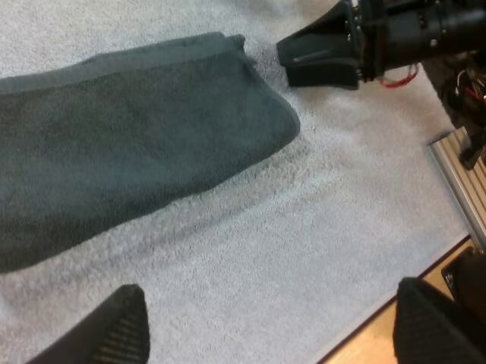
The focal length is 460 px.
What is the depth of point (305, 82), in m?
0.455
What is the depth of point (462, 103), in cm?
118.7
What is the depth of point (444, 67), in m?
1.197
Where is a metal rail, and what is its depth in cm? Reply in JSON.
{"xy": [459, 174], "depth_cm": 59.5}
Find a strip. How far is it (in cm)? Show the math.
Position in the image: (128, 143)
Edges: (90, 58), (155, 210)
Apparent size = √((155 - 90)² + (210 - 58)²) = 165 px
Actual size ≈ 13.7 cm
Distance = focal length · actual size / apparent size = 460 · 13.7 / 165 = 38.2 cm
